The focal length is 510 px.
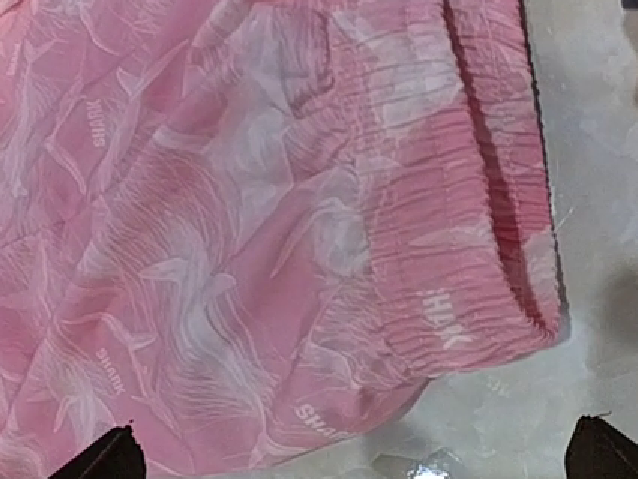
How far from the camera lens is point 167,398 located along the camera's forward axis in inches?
8.87

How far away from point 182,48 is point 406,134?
0.119 meters

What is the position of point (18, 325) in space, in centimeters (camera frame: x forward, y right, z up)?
(26.2, -17.5, -5.2)

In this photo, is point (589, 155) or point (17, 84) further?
point (17, 84)

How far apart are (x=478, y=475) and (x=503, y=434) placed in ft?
0.063

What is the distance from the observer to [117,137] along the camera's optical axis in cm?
23.7

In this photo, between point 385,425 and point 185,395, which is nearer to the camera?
point 385,425

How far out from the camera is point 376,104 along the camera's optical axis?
0.158 m

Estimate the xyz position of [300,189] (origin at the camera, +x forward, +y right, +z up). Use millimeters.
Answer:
(183, -6, 18)

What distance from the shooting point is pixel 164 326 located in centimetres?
21.9

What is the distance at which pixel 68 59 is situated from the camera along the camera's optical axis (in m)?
0.276

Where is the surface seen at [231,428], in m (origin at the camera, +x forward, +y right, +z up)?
(0.208, -0.038, -0.081)

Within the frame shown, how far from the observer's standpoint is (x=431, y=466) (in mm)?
177

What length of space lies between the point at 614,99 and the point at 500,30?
0.046m

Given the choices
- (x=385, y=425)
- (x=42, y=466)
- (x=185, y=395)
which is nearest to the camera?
(x=385, y=425)

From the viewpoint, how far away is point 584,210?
0.153 metres

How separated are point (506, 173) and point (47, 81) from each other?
0.906 ft

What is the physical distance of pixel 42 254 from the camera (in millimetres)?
256

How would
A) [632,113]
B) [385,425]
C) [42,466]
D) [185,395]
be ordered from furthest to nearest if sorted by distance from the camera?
[42,466], [185,395], [385,425], [632,113]

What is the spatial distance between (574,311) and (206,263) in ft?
0.461

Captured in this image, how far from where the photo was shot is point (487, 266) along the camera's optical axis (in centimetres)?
13.8

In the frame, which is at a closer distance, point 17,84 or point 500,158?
point 500,158
